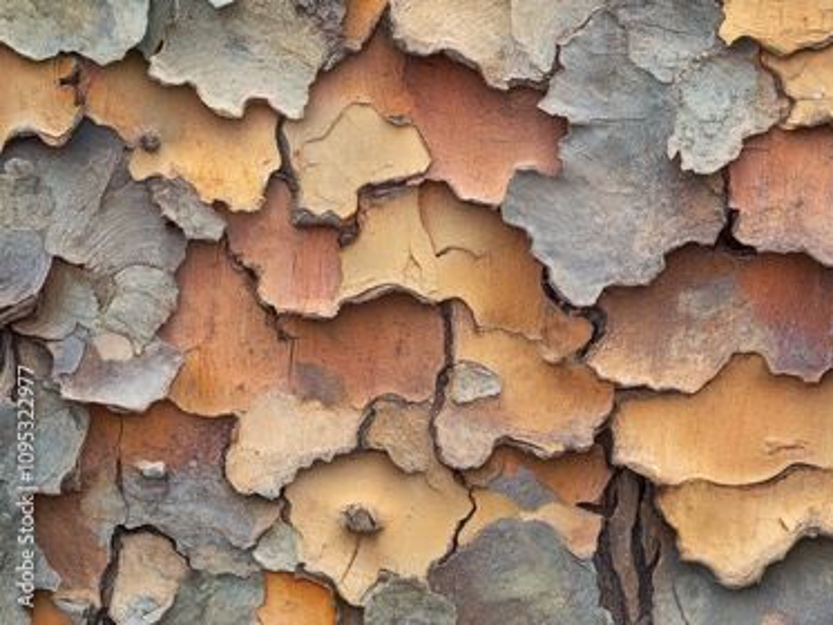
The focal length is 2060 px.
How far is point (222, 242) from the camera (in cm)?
54.9
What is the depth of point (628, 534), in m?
0.551
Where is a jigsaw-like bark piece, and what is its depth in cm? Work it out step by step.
Position in the image: (610, 175)
Edges: (606, 14), (613, 284)
Size in the image = √((613 - 606)² + (284 - 14)²) = 270 px
Actual size ≈ 7.0 cm
Depth = focal length × actual size / size in the image = 2060 × 7.0 / 270 = 53.4 cm
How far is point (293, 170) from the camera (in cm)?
54.5
